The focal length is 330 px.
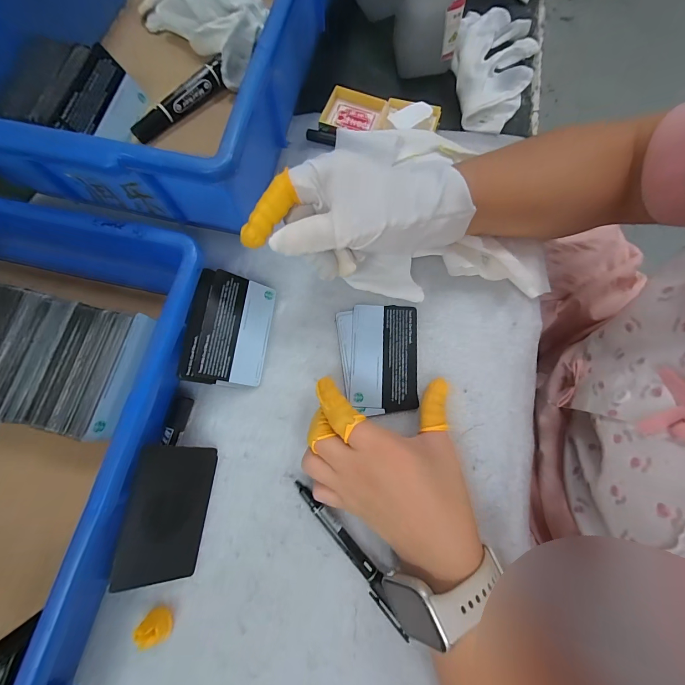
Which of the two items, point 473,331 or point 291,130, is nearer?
point 473,331

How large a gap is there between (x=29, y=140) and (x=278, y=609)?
35.2 centimetres

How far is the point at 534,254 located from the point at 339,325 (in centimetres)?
18.3

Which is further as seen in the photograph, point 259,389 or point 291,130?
point 291,130

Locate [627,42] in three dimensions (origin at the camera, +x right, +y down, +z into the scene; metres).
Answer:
(1.108, -1.166, 1.285)

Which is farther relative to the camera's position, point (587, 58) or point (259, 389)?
point (587, 58)

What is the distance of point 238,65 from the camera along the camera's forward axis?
311 millimetres

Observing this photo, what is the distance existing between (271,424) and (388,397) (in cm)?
9.7

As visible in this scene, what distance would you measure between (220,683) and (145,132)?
1.489 feet

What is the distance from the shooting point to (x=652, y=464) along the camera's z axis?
0.660ft

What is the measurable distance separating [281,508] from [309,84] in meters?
0.408

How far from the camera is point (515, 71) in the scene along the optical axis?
12.97 inches

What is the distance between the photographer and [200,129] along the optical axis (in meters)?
0.328

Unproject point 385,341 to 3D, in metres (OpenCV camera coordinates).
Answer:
(0.036, -0.001, 0.276)

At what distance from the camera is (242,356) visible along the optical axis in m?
0.263

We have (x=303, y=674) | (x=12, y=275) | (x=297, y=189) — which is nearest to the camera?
(x=297, y=189)

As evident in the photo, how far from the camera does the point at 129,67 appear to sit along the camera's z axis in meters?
0.351

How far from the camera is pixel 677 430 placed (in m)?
0.196

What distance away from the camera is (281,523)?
246 millimetres

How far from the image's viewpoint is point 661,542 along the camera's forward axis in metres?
0.186

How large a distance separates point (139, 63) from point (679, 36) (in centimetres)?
196.1

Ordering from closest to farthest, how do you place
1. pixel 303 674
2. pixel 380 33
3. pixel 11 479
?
pixel 303 674
pixel 11 479
pixel 380 33

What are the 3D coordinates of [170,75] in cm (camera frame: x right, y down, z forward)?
(-18.8, -29.2, 35.3)
